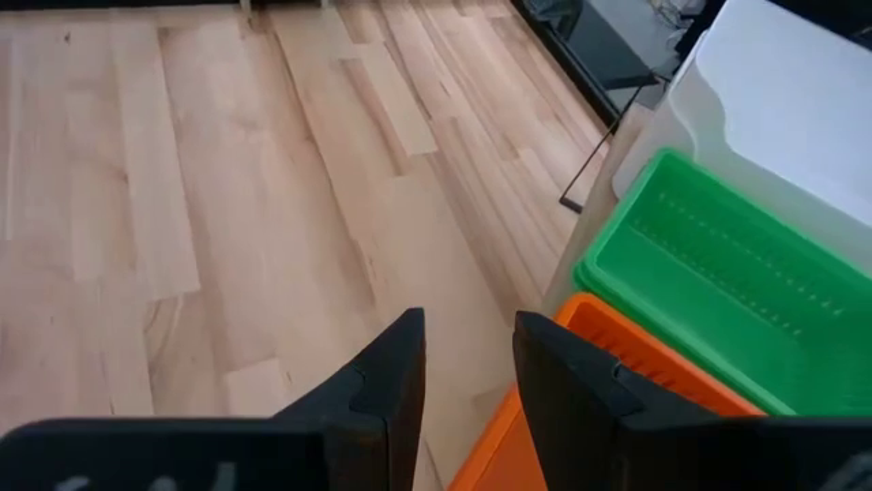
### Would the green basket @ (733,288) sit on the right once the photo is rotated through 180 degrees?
no

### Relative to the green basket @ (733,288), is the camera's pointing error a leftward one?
yes

